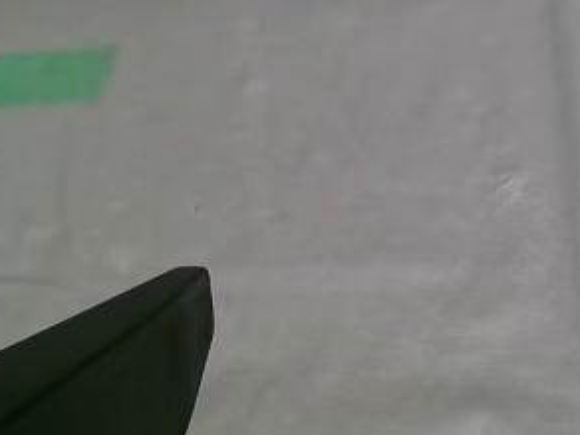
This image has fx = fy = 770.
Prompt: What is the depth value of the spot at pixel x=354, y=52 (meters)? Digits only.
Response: 0.272

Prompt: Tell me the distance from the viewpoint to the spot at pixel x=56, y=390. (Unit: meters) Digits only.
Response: 0.075

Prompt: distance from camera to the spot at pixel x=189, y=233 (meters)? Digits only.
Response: 0.290

